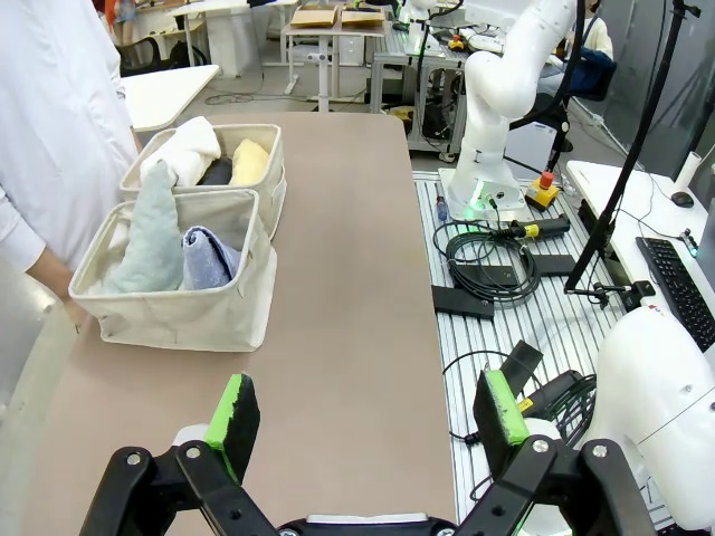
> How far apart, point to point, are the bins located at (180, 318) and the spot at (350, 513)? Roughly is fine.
34 cm
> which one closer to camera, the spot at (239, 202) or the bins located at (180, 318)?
The bins located at (180, 318)
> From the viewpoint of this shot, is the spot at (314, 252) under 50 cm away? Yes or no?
No
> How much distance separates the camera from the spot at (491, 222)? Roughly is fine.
101 cm
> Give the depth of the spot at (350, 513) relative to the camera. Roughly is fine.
42 cm
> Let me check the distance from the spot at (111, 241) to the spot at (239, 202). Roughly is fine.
25 cm
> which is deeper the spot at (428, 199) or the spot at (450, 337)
The spot at (428, 199)
